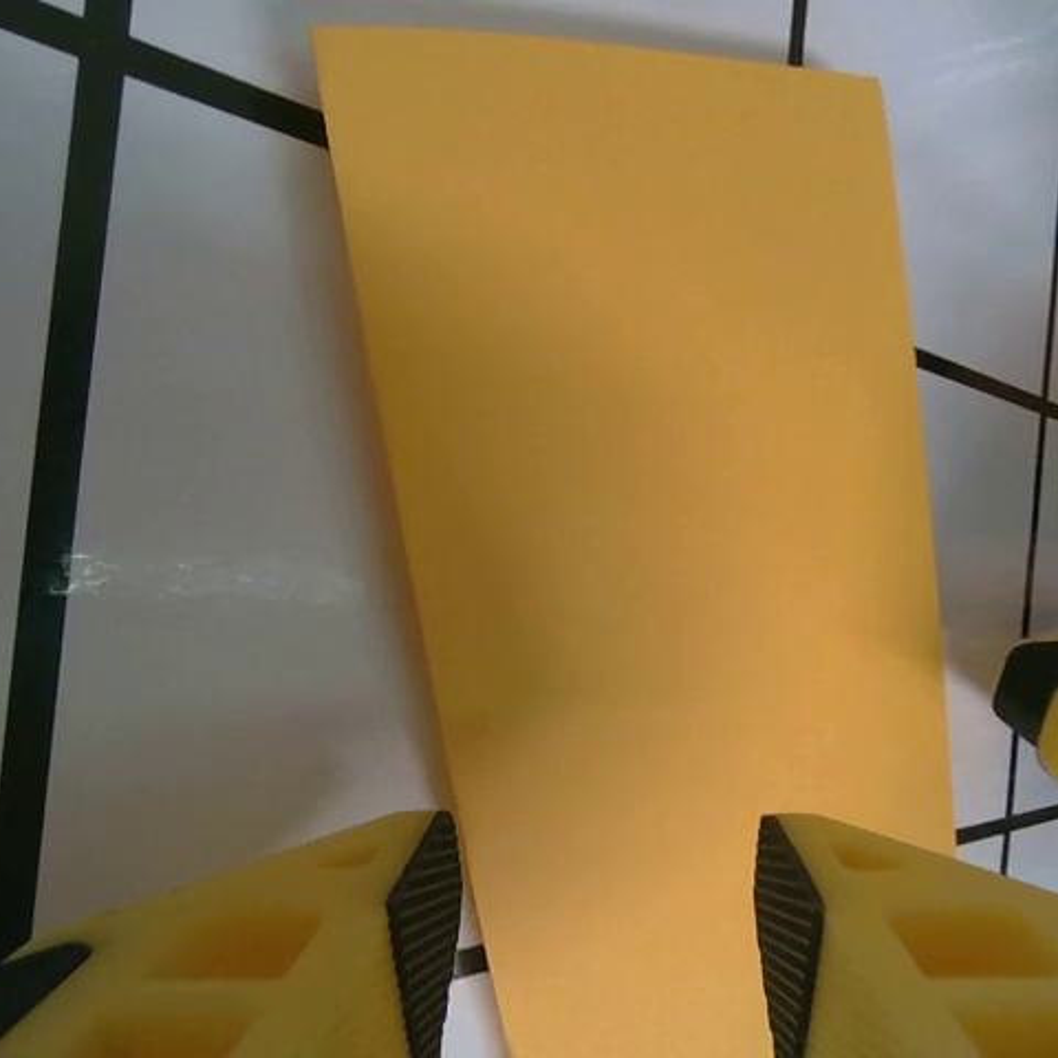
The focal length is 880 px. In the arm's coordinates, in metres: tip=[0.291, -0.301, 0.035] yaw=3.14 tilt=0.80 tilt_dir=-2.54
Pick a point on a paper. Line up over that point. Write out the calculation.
Paper: at (627, 258)
Where the gripper would land: (492, 797)
Error right in the picture ≈ 0.020 m
Error up in the picture ≈ 0.070 m
Picture right, in the arm's axes = (cos(yaw), sin(yaw)) = (cos(3.14), sin(3.14)) = (-1.000, 0.002)
Picture up, in the arm's axes = (-sin(yaw), cos(yaw)) = (-0.002, -1.000)
Move = error right × picture right + error up × picture up = 0.020 × (-1.000, 0.002) + 0.070 × (-0.002, -1.000) = (-0.020, -0.070) m
New position = tip + move = (0.291, -0.301) + (-0.020, -0.070) = (0.271, -0.371) m
Length of the move = √((-0.020)² + (-0.070)²) = 0.073 m
Already lined up (within 0.02 m)? 0.073 ≥ 0.02, so no
